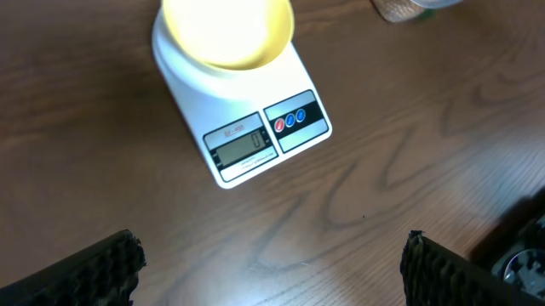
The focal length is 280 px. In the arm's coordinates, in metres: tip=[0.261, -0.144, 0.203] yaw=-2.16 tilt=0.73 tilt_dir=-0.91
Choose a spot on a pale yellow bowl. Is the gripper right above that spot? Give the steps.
Pale yellow bowl: at (233, 33)
Going straight down, the gripper lands at: (218, 228)
Error right in the image ≈ 0.001 m
Error up in the image ≈ 0.199 m
Image right, in the arm's axes = (cos(yaw), sin(yaw)) = (cos(-2.16), sin(-2.16)) = (-0.556, -0.831)
Image up, in the arm's axes = (-sin(yaw), cos(yaw)) = (0.831, -0.556)
Move = error right × image right + error up × image up = 0.001 × (-0.556, -0.831) + 0.199 × (0.831, -0.556) = (0.165, -0.111) m
Goal = tip + move = (0.261, -0.144) + (0.165, -0.111) = (0.426, -0.255) m
Distance to move = √(0.165² + (-0.111)²) = 0.199 m
Lined up (within 0.02 m)? 0.199 ≥ 0.02, so no
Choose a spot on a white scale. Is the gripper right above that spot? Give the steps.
White scale: at (254, 111)
Going straight down, the gripper lands at: (218, 228)
Error right in the image ≈ 0.030 m
Error up in the image ≈ 0.125 m
Image right, in the arm's axes = (cos(yaw), sin(yaw)) = (cos(-2.16), sin(-2.16)) = (-0.556, -0.831)
Image up, in the arm's axes = (-sin(yaw), cos(yaw)) = (0.831, -0.556)
Move = error right × image right + error up × image up = 0.030 × (-0.556, -0.831) + 0.125 × (0.831, -0.556) = (0.087, -0.094) m
Goal = tip + move = (0.261, -0.144) + (0.087, -0.094) = (0.348, -0.238) m
Distance to move = √(0.087² + (-0.094)²) = 0.128 m
Lined up (within 0.02 m)? 0.128 ≥ 0.02, so no
